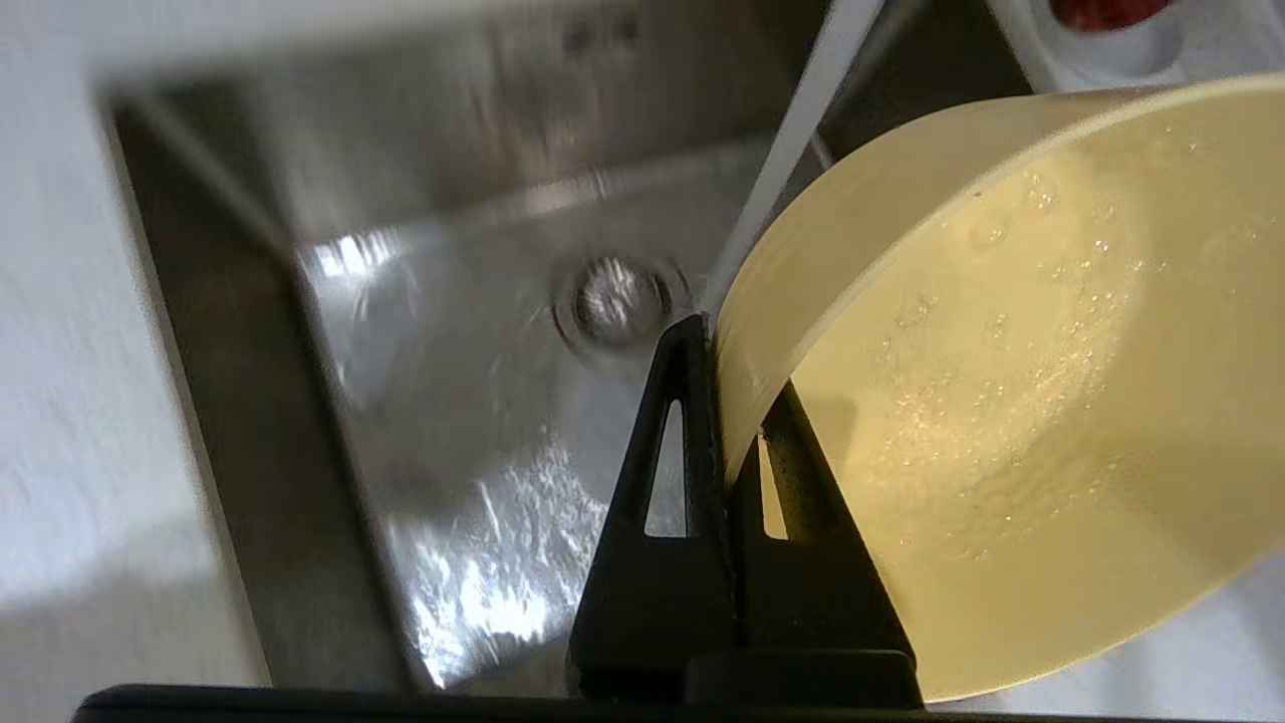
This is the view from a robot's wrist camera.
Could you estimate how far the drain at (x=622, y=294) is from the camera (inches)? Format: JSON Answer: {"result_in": 21.8}
